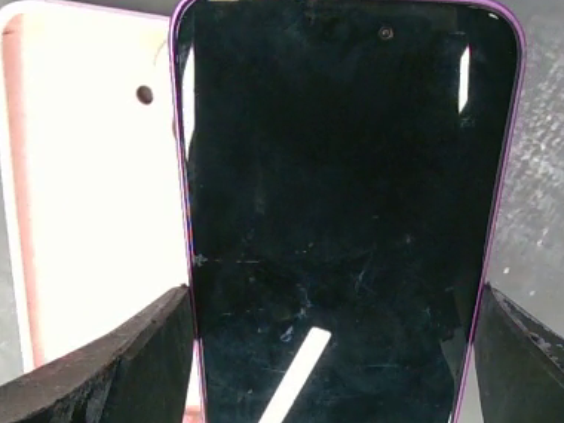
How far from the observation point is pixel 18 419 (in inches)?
2.85

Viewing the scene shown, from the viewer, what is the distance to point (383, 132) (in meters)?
0.12

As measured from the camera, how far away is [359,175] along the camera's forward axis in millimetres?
124

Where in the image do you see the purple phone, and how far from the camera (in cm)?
(340, 245), 13.1 cm

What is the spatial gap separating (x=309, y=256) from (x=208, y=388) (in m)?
0.05

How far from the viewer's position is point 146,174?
200 millimetres

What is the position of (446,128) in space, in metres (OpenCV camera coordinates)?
(0.034, -0.017, 0.117)

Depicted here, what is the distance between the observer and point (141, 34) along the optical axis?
18.2 cm

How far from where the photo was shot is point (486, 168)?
12.0 centimetres

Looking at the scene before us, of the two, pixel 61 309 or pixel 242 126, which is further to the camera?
pixel 61 309

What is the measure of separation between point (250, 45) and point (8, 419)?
7.7 centimetres

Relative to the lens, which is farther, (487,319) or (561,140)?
(561,140)

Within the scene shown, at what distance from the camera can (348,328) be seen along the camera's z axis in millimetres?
141

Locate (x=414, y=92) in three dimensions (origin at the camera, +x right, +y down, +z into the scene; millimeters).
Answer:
(27, -24, 115)

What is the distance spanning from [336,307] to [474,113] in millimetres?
56

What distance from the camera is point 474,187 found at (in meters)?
0.12

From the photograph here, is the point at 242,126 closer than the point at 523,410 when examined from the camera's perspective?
No
